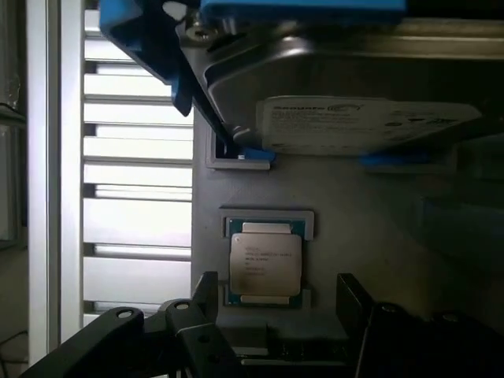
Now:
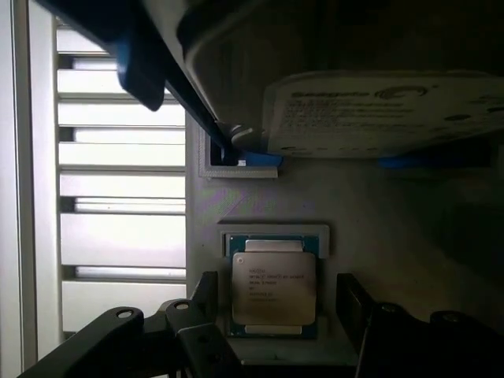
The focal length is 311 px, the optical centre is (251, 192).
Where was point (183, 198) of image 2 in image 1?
[190, 186]
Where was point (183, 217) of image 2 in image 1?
[189, 203]
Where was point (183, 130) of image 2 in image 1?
[191, 128]
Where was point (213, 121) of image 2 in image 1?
[219, 123]
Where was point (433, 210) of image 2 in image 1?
[403, 201]
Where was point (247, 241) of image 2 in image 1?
[244, 223]
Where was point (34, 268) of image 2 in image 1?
[59, 245]
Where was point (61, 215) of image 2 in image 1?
[84, 200]
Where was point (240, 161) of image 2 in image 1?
[240, 156]
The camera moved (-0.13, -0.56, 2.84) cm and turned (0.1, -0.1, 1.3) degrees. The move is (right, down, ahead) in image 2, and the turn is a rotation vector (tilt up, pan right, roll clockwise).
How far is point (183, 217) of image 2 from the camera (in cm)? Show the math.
In image 1: (189, 203)
Lens distortion: small
Without the rotation = (189, 203) rotated by (-0.1, 0.1, -1.3) degrees = (190, 205)
Shift in y = 205 − 217 = -12 px
Pixels from centre = 205 − 192 = 13 px
Depth = (focal length × move down − pixels from centre × move ahead) ÷ shift = (311 × (-0.56) − 13 × 2.84) ÷ (-12) = (-174.16 − 36.92) ÷ (-12) = -211.08 ÷ (-12) = 17.6 cm
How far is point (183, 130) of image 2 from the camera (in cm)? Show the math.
In image 1: (191, 128)
Lens distortion: small
Without the rotation = (191, 128) rotated by (-0.1, 0.1, -1.3) degrees = (190, 130)
Shift in x = 190 − 183 = 7 px, too small to triangulate
Depth by eye ≈ 17.3 cm
